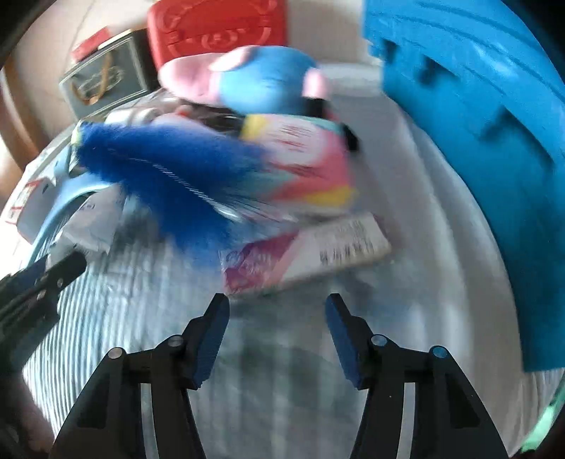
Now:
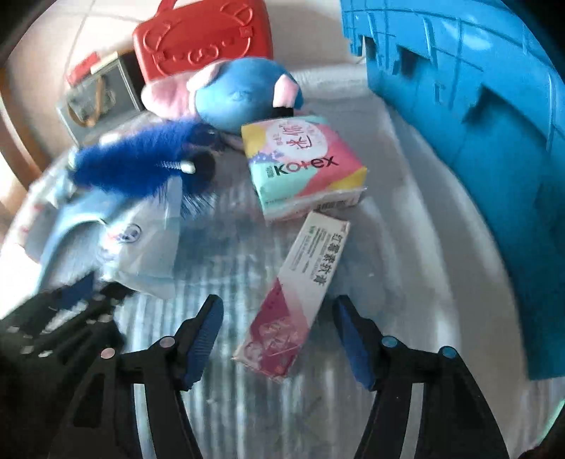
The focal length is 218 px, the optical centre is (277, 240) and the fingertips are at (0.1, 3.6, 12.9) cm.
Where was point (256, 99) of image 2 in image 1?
[287, 87]
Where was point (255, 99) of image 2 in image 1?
[286, 87]
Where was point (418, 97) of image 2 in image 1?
[435, 106]
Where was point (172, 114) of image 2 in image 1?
[191, 94]
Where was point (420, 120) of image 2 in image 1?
[433, 127]
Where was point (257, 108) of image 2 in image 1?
[287, 96]
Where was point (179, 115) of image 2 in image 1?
[198, 96]
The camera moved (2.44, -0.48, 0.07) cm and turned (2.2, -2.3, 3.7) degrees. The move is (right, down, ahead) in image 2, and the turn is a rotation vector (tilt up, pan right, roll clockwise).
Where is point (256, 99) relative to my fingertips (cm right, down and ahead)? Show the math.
Match in image 1: (287, 87)
Lens distortion: too large to triangulate
Depth by eye ≈ 15.3 cm
Right of the camera ≈ -1.8 cm
Down from the camera ≈ -11.8 cm
Offset = (right, down, depth) − fingertips = (-1.8, -11.8, 15.3) − (0.1, 3.6, 12.9) = (-1.9, -15.4, 2.4) cm
Between the fingers? no
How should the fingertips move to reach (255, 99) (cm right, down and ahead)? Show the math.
Match in image 1: (286, 87)
Lens distortion: too large to triangulate
Depth by eye ≈ 15.3 cm
Right of the camera ≈ -1.9 cm
Down from the camera ≈ -11.8 cm
Offset = (right, down, depth) − fingertips = (-1.9, -11.8, 15.3) − (0.1, 3.6, 12.9) = (-2.0, -15.4, 2.4) cm
Between the fingers? no
